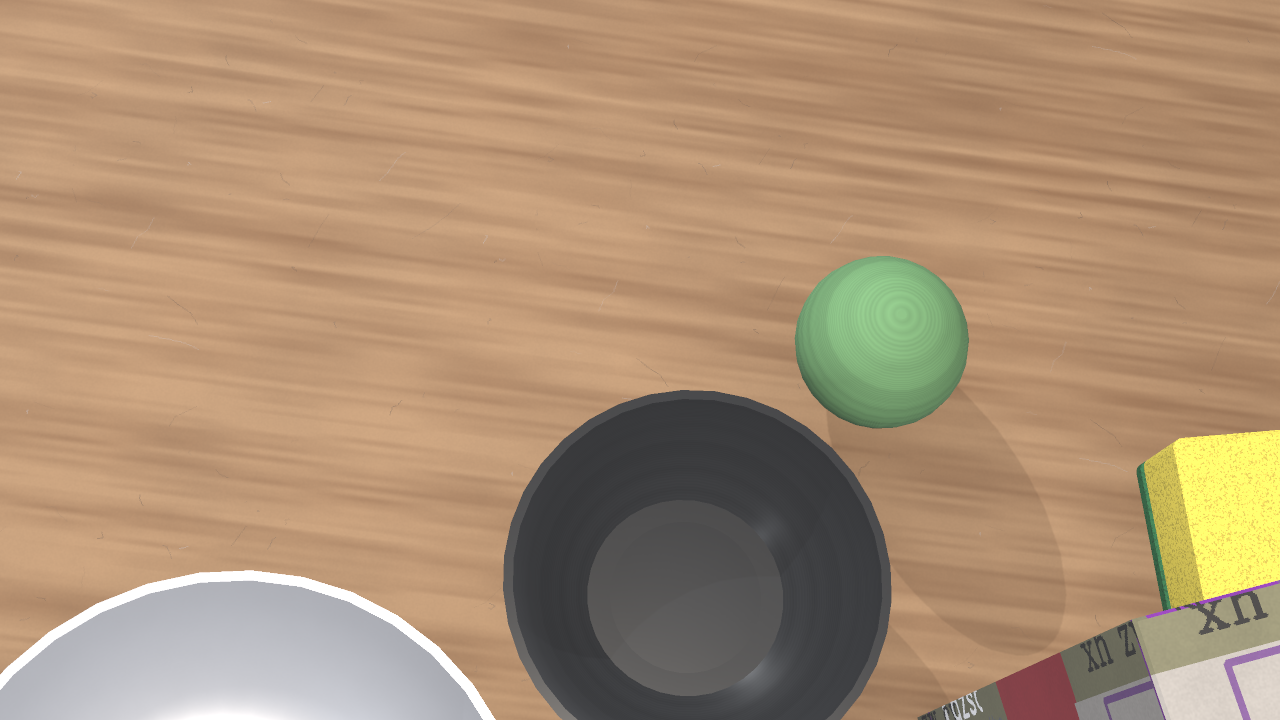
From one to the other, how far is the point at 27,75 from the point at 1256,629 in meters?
0.441

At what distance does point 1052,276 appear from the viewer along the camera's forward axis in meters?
0.646

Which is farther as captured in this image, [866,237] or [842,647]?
[866,237]

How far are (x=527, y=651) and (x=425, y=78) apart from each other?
0.213 meters

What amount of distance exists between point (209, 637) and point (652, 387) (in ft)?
0.547

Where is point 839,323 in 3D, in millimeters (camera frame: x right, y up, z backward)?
(63, 12, -578)

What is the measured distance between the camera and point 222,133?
2.063ft

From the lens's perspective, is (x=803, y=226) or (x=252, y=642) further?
(x=803, y=226)

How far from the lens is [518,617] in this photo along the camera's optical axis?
0.554m

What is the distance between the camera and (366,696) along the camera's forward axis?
1.844 ft

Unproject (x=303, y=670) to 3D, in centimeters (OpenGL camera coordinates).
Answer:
(-10.4, -9.6, -56.3)

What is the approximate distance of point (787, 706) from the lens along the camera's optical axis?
22.50 inches

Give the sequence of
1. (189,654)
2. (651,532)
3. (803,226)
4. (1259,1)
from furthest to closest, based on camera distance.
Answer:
(1259,1) → (803,226) → (651,532) → (189,654)

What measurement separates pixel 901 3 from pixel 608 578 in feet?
0.795

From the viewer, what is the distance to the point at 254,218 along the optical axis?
621 mm

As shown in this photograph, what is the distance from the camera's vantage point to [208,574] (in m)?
0.544

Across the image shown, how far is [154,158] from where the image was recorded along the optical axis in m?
0.624
